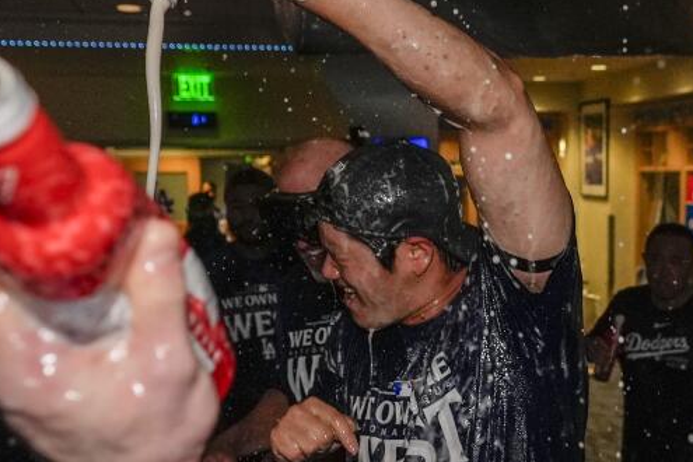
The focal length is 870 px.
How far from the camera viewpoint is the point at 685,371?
4.46 meters

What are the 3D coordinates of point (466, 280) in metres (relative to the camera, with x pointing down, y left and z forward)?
(0.13, -0.31, 2.19)

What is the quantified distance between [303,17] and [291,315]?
1.43 m

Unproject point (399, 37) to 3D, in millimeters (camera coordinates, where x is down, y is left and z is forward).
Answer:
(-362, -109, 1686)

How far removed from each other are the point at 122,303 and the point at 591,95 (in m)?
13.1

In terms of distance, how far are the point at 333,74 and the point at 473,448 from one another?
3.50 m

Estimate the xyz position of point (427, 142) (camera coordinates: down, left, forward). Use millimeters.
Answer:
(-580, -555, 5802)

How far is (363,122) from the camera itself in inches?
214

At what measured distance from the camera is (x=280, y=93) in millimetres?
13790

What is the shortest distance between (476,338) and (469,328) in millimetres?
32

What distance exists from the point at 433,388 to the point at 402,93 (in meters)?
3.56

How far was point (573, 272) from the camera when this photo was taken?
2047 mm

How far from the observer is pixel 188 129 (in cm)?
1347

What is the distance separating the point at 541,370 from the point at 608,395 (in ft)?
26.7

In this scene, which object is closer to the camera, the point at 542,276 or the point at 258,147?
the point at 542,276

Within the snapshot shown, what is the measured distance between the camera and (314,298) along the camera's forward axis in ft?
11.1

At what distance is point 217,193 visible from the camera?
14.9 m

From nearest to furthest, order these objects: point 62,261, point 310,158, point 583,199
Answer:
point 62,261
point 310,158
point 583,199

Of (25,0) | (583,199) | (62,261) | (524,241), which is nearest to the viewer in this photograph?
(62,261)

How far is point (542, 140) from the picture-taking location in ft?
6.04

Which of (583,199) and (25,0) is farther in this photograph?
(583,199)

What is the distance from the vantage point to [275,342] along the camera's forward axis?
3.97 m

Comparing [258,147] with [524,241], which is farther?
[258,147]
